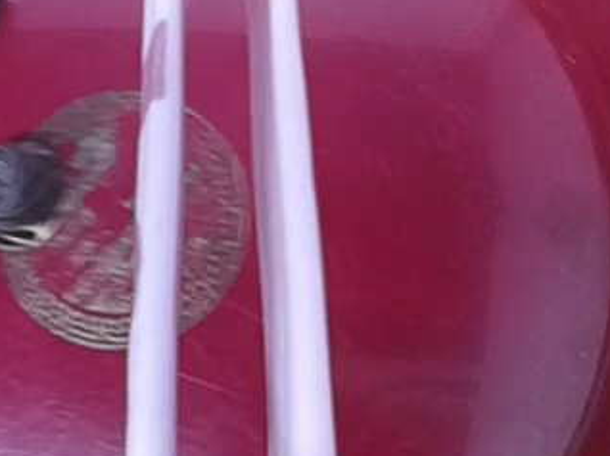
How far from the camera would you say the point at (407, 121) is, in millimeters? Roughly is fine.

Approx. 174 mm.

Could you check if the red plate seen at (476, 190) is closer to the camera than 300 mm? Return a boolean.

True

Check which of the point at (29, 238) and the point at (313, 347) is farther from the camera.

The point at (29, 238).

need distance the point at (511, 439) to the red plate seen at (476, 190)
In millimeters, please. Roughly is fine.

Approx. 67 mm.

